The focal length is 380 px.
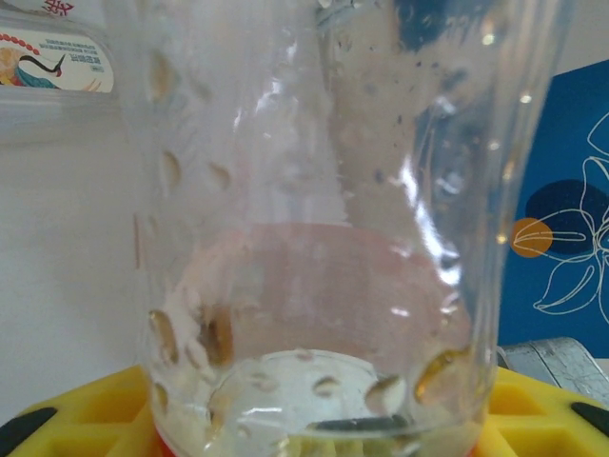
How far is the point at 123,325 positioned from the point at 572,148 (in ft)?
1.998

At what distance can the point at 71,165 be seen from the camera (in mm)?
251

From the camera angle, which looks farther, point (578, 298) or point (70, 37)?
point (578, 298)

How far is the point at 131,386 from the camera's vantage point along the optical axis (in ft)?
0.237

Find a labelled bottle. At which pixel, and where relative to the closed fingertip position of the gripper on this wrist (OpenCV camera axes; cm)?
(52,57), offset (-13.3, -12.3, 9.9)

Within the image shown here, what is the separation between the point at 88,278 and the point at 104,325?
34 millimetres

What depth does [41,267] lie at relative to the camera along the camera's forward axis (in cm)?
22.6

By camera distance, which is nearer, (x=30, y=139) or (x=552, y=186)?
(x=30, y=139)

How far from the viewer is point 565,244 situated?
0.546 metres

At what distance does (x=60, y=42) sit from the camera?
0.198 metres

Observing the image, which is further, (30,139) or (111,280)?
(111,280)

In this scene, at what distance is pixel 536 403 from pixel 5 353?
25.1 cm

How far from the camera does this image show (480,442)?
5.5 centimetres

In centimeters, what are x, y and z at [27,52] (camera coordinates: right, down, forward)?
(-13.7, -8.6, 18.3)

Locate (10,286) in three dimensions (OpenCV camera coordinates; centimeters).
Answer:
(-16.8, 3.3, 21.1)

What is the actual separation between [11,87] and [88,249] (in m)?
0.112

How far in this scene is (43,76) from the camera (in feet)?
0.616

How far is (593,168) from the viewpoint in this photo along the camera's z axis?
523 millimetres
